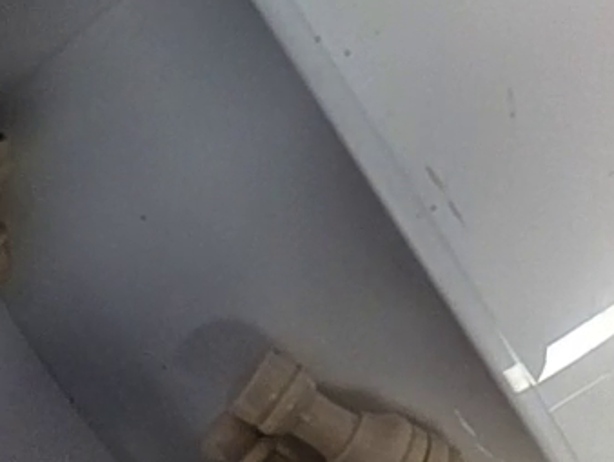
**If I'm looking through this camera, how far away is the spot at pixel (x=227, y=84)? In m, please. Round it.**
about 0.10 m

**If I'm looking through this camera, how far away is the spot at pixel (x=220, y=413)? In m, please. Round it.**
about 0.10 m

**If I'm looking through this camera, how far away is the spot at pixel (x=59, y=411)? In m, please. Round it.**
about 0.11 m

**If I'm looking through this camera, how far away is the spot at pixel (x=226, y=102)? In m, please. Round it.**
about 0.10 m

